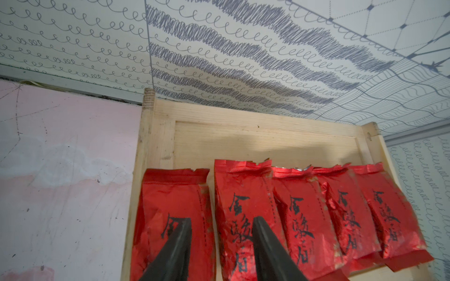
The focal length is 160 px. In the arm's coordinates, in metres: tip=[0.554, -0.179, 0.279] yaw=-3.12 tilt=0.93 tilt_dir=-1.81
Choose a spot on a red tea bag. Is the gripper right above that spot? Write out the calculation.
Red tea bag: at (174, 198)
Spot straight below the gripper: (214, 224)
Gap right in the picture ≈ -0.029 m
Gap up in the picture ≈ 0.016 m
Picture right, in the arm's axes = (cos(yaw), sin(yaw)) = (cos(-3.12), sin(-3.12)) = (-1.000, -0.022)
Picture up, in the arm's axes = (-sin(yaw), cos(yaw)) = (0.022, -1.000)
Move = gap right × picture right + gap up × picture up = -0.029 × (-1.000, -0.022) + 0.016 × (0.022, -1.000) = (0.029, -0.015) m
Goal = tip + move = (0.554, -0.179) + (0.029, -0.015) = (0.583, -0.194) m
Distance to move = √(0.029² + (-0.015)²) = 0.033 m
Lined up (within 0.02 m)? 0.033 ≥ 0.02, so no
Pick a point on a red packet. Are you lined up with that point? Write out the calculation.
Red packet: at (244, 189)
Spot straight below the gripper: (214, 224)
Gap right in the picture ≈ 0.023 m
Gap up in the picture ≈ 0.022 m
Picture right, in the arm's axes = (cos(yaw), sin(yaw)) = (cos(-3.12), sin(-3.12)) = (-1.000, -0.022)
Picture up, in the arm's axes = (-sin(yaw), cos(yaw)) = (0.022, -1.000)
Move = gap right × picture right + gap up × picture up = 0.023 × (-1.000, -0.022) + 0.022 × (0.022, -1.000) = (-0.023, -0.023) m
Goal = tip + move = (0.554, -0.179) + (-0.023, -0.023) = (0.531, -0.202) m
Distance to move = √((-0.023)² + (-0.023)²) = 0.033 m
Lined up (within 0.02 m)? 0.033 ≥ 0.02, so no
